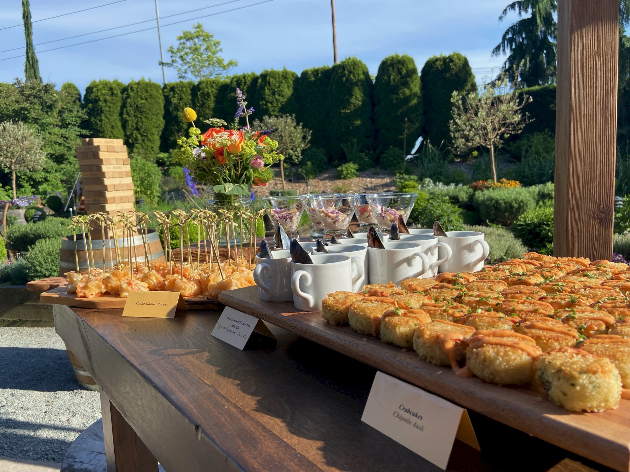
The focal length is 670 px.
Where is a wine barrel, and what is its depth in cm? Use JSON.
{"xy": [98, 251], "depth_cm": 414.2}
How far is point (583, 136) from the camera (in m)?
3.731
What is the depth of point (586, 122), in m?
3.728
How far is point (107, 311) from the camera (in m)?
3.499
